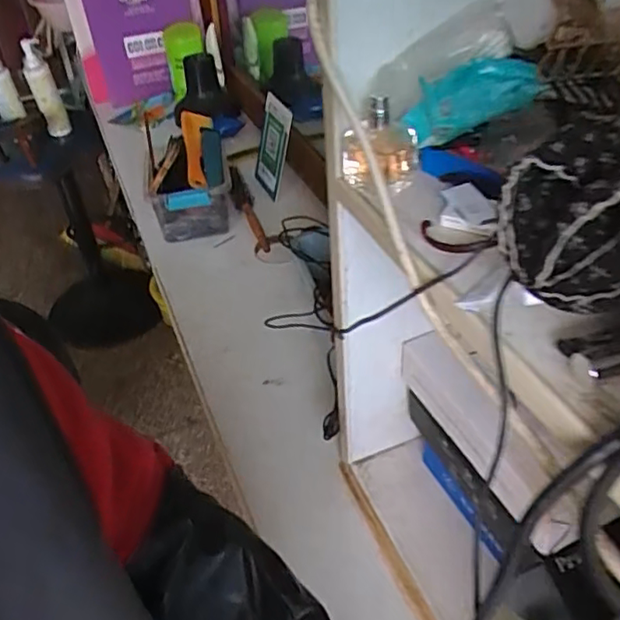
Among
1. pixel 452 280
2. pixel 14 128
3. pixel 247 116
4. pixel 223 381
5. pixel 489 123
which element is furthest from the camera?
pixel 14 128

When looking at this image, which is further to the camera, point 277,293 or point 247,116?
point 247,116

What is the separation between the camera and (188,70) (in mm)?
1522

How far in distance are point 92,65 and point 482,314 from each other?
5.316 ft

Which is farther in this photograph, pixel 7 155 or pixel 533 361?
pixel 7 155

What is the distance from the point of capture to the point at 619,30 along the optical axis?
0.425 metres

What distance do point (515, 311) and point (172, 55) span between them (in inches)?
56.58

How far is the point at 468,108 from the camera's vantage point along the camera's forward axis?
41.3 cm

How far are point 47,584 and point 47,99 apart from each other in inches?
69.23

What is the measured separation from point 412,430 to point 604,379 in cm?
40.9

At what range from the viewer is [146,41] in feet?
5.147

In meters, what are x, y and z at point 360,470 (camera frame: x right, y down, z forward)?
(0.055, 0.174, 0.673)

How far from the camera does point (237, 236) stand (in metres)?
1.060

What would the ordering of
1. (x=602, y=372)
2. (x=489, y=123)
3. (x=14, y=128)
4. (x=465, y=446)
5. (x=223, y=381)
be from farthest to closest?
(x=14, y=128) → (x=223, y=381) → (x=465, y=446) → (x=489, y=123) → (x=602, y=372)

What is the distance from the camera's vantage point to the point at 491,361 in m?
0.322

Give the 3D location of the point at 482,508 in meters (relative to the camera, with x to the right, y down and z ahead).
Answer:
(0.151, 0.174, 0.544)

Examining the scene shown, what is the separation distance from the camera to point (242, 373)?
830 mm

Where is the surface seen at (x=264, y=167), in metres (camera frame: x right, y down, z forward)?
(-0.090, -0.281, 1.204)

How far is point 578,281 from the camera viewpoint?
0.900ft

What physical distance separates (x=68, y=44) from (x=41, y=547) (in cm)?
276.1

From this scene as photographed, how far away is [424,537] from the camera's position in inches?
24.38

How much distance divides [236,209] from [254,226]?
63mm
